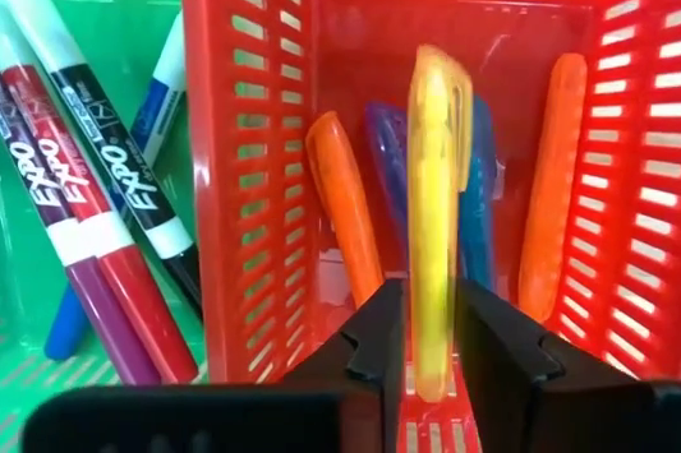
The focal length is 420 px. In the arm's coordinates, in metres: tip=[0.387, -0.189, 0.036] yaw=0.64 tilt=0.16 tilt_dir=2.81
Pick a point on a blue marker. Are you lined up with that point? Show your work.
Blue marker: at (169, 83)
Where the gripper would land: (434, 296)
Error right in the picture ≈ -0.084 m
Error up in the picture ≈ 0.056 m
Picture right, in the arm's axes = (cos(yaw), sin(yaw)) = (cos(0.64), sin(0.64)) = (0.802, 0.597)
Picture up, in the arm's axes = (-sin(yaw), cos(yaw)) = (-0.597, 0.802)
Move = error right × picture right + error up × picture up = -0.084 × (0.802, 0.597) + 0.056 × (-0.597, 0.802) = (-0.101, -0.005) m
New position = tip + move = (0.387, -0.189) + (-0.101, -0.005) = (0.286, -0.194) m
Distance to move = √((-0.101)² + (-0.005)²) = 0.101 m
Lined up (within 0.02 m)? 0.101 ≥ 0.02, so no
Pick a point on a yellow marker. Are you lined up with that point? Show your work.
Yellow marker: at (429, 235)
Where the gripper would land: (434, 296)
Error right in the picture ≈ -0.002 m
Error up in the picture ≈ 0.018 m
Picture right, in the arm's axes = (cos(yaw), sin(yaw)) = (cos(0.64), sin(0.64)) = (0.802, 0.597)
Picture up, in the arm's axes = (-sin(yaw), cos(yaw)) = (-0.597, 0.802)
Move = error right × picture right + error up × picture up = -0.002 × (0.802, 0.597) + 0.018 × (-0.597, 0.802) = (-0.012, 0.013) m
New position = tip + move = (0.387, -0.189) + (-0.012, 0.013) = (0.375, -0.176) m
Distance to move = √((-0.012)² + 0.013²) = 0.018 m
Lined up (within 0.02 m)? 0.018 < 0.02, so yes
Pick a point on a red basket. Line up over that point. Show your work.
Red basket: at (297, 55)
Where the gripper would land: (434, 296)
Error right in the picture ≈ -0.042 m
Error up in the picture ≈ 0.064 m
Picture right, in the arm's axes = (cos(yaw), sin(yaw)) = (cos(0.64), sin(0.64)) = (0.802, 0.597)
Picture up, in the arm's axes = (-sin(yaw), cos(yaw)) = (-0.597, 0.802)
Move = error right × picture right + error up × picture up = -0.042 × (0.802, 0.597) + 0.064 × (-0.597, 0.802) = (-0.072, 0.026) m
New position = tip + move = (0.387, -0.189) + (-0.072, 0.026) = (0.315, -0.163) m
Distance to move = √((-0.072)² + 0.026²) = 0.077 m
Lined up before moving (within 0.02 m)? 0.077 ≥ 0.02, so no
